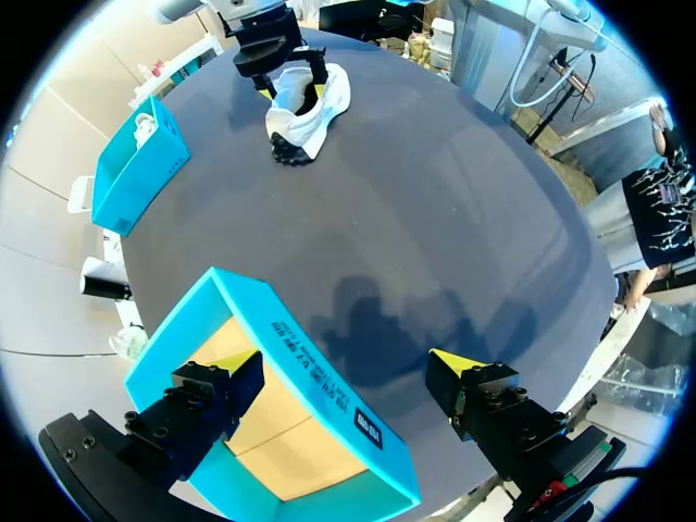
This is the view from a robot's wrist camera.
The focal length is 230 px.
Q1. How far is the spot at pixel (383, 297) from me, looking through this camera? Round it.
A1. About 34 centimeters from the camera.

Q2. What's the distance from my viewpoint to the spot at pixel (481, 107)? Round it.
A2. It's 39 centimeters away.

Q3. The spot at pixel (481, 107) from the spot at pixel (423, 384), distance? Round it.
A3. The distance is about 62 centimeters.

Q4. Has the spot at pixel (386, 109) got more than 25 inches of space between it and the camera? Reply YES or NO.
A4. NO

